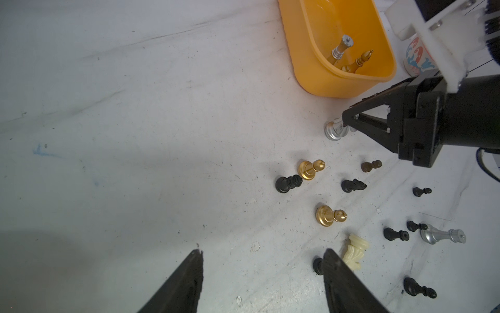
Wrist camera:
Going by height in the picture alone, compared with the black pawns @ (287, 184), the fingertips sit lower.
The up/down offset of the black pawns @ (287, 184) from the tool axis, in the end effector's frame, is 2.8 centimeters down.
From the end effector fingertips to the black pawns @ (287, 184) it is 11.2 centimeters.
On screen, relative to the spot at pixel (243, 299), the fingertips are higher.
